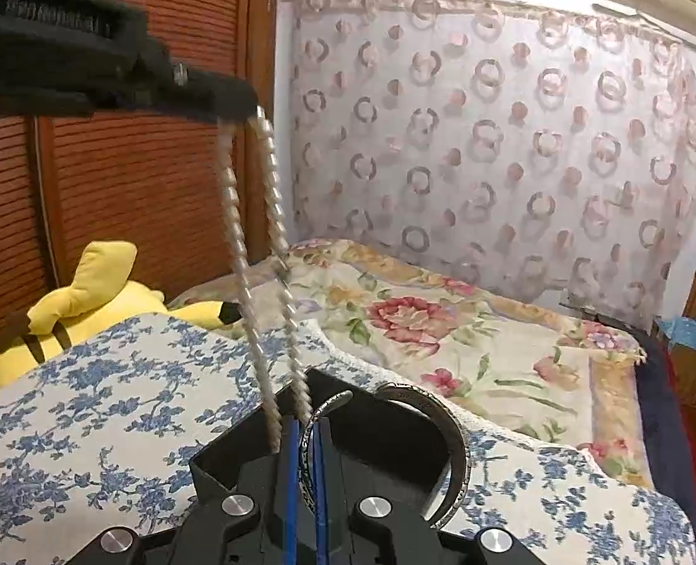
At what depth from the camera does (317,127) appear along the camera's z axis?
2120mm

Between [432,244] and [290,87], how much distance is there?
123.4 cm

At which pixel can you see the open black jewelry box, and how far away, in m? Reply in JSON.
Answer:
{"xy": [239, 451], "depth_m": 0.234}

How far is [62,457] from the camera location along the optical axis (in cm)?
23.1

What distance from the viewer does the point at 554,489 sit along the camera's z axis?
0.823 feet

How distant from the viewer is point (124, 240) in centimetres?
89.8

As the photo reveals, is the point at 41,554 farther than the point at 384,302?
No

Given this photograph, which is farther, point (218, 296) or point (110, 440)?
point (218, 296)

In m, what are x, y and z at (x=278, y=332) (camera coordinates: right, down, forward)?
(-0.148, 0.107, 0.816)

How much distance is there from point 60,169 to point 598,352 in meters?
1.506

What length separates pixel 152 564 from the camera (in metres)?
0.054

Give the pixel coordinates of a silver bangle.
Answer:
(452, 451)

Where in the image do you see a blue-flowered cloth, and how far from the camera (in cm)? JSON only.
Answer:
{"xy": [56, 445], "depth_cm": 24.1}

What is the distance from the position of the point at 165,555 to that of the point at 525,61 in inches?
82.98

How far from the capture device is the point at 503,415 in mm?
741

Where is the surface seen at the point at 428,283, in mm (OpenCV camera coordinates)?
(282, 1, 1342)

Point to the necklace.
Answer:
[275,220]

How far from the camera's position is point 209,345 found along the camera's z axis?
408mm

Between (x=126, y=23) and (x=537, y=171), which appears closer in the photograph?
(x=126, y=23)

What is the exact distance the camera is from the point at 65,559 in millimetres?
151

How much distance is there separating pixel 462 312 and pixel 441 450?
97.5 centimetres
